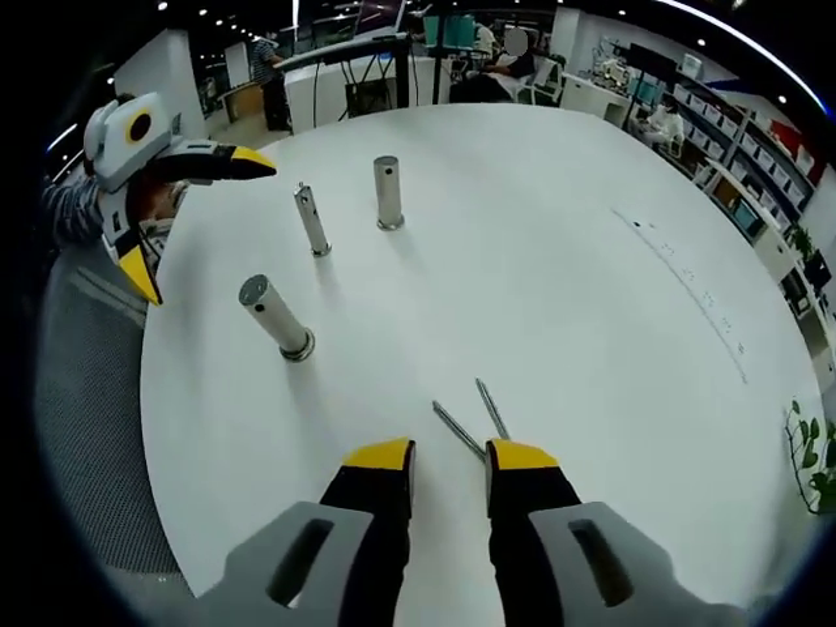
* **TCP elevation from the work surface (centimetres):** 2.2
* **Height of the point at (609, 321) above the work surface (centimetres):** 0.0
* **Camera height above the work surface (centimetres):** 16.1
